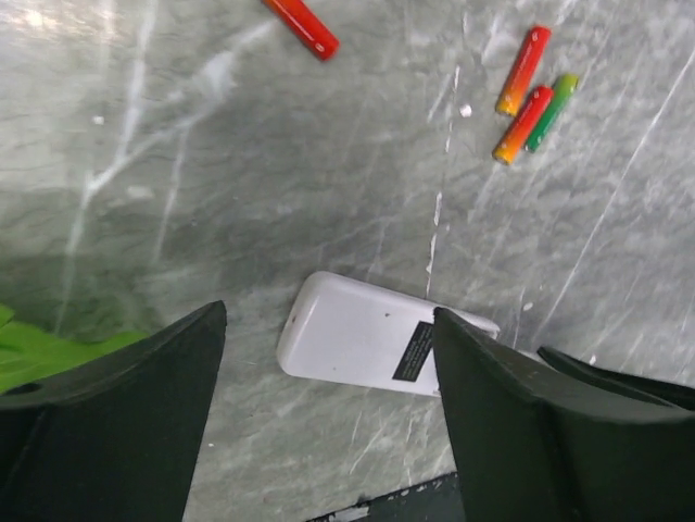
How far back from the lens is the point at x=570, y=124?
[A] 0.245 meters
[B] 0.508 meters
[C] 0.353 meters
[A] 0.245 meters
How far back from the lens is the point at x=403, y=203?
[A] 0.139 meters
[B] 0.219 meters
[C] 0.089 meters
[B] 0.219 meters
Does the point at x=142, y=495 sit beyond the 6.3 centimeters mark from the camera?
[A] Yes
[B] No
[A] Yes
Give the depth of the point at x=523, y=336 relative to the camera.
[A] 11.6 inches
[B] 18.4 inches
[A] 11.6 inches
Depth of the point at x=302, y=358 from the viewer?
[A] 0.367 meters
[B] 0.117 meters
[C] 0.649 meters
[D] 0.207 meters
[D] 0.207 meters
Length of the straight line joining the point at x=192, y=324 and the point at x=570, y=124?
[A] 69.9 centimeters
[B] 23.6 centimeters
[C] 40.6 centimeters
[B] 23.6 centimeters
